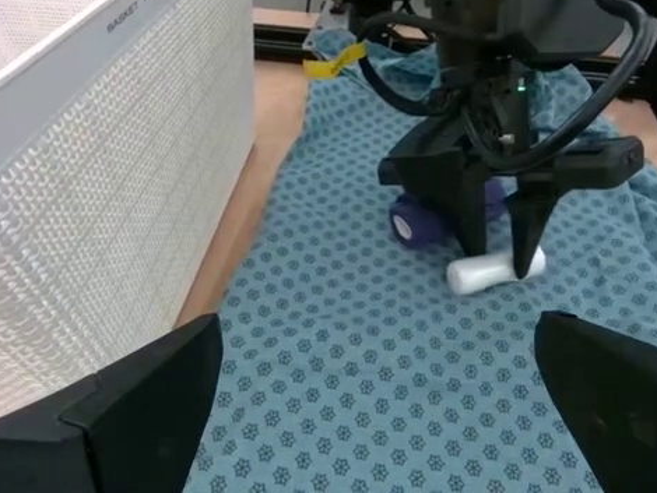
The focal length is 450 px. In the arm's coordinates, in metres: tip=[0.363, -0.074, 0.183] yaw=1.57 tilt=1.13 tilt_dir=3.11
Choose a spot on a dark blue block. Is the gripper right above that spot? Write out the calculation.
Dark blue block: at (420, 219)
Going straight down, the gripper lands: below the image
Gap right in the image ~ 0.070 m
Gap up in the image ~ 0.209 m
Image right, in the arm's axes = (cos(yaw), sin(yaw)) = (cos(1.57), sin(1.57)) = (0.001, 1.000)
Image up, in the arm's axes = (-sin(yaw), cos(yaw)) = (-1.000, 0.001)
Move = gap right * image right + gap up * image up = 0.070 * (0.001, 1.000) + 0.209 * (-1.000, 0.001) = (-0.209, 0.070) m
Goal = tip + move = (0.363, -0.074) + (-0.209, 0.070) = (0.154, -0.004) m
Distance to move = sqrt((-0.209)**2 + 0.070**2) = 0.220 m
Lined up (within 0.02 m)? 0.220 >= 0.02, so no
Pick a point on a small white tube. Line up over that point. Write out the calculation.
Small white tube: at (494, 271)
Going straight down, the gripper lands: below the image
Gap right in the image ~ 0.120 m
Gap up in the image ~ 0.161 m
Image right, in the arm's axes = (cos(yaw), sin(yaw)) = (cos(1.57), sin(1.57)) = (0.001, 1.000)
Image up, in the arm's axes = (-sin(yaw), cos(yaw)) = (-1.000, 0.001)
Move = gap right * image right + gap up * image up = 0.120 * (0.001, 1.000) + 0.161 * (-1.000, 0.001) = (-0.161, 0.120) m
Goal = tip + move = (0.363, -0.074) + (-0.161, 0.120) = (0.202, 0.046) m
Distance to move = sqrt((-0.161)**2 + 0.120**2) = 0.201 m
Already lined up (within 0.02 m)? 0.201 >= 0.02, so no
